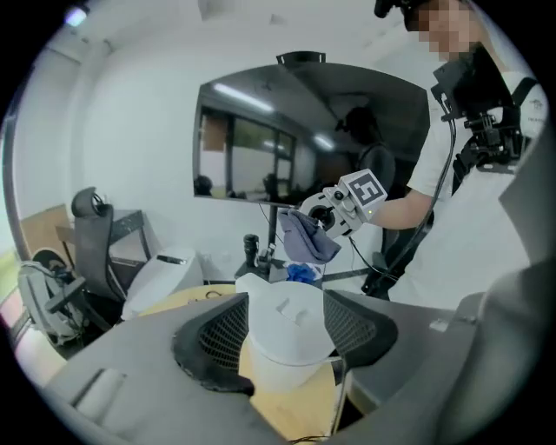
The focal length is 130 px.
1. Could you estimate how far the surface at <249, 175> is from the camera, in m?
0.598
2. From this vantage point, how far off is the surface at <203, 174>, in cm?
64.8
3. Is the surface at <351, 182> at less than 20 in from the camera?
Yes.
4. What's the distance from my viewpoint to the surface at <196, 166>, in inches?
25.2
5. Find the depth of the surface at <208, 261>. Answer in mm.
1103
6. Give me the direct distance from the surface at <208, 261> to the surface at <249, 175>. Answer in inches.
36.7
